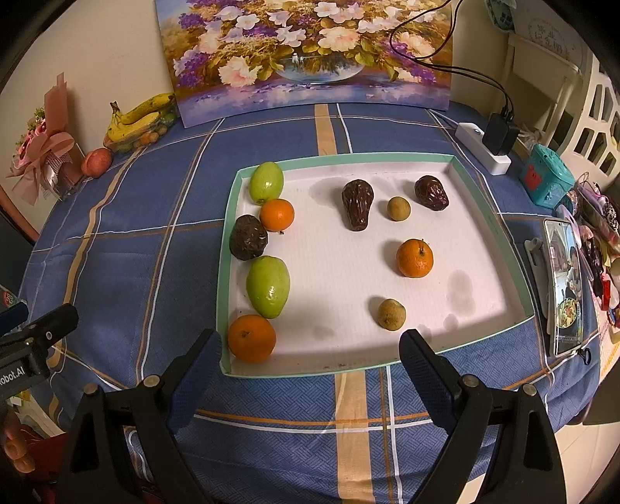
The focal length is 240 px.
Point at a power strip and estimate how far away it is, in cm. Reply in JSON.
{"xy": [468, 132], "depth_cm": 29.3}
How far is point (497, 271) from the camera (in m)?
0.202
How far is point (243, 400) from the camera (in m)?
0.168
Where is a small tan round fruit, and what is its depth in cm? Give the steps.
Position in the image: (392, 314)
Opposite edges: (386, 329), (396, 301)
Size in the image = √((396 - 386)² + (329 - 301)²) = 30 px
True size ≈ 2.4 cm
Distance from the camera = focal length × true size / size in the image = 240 × 2.4 / 30 = 19.2 cm
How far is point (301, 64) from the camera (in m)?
0.328
